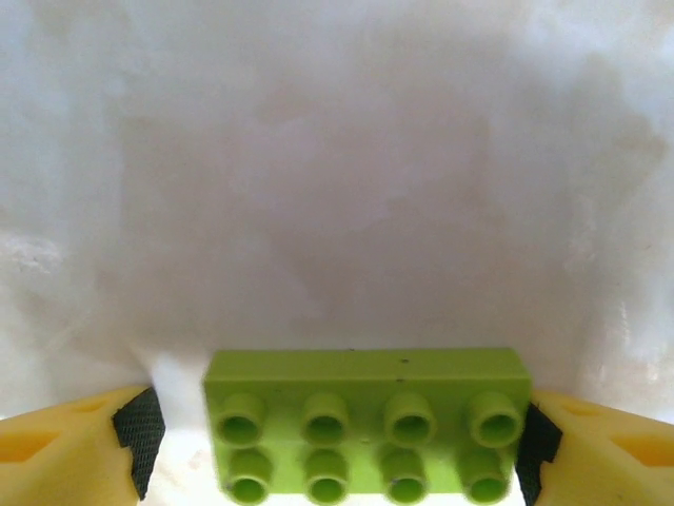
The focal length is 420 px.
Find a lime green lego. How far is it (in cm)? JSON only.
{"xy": [401, 424], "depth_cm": 7.7}
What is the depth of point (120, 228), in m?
0.08
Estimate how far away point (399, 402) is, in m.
0.08
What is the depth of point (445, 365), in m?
0.08
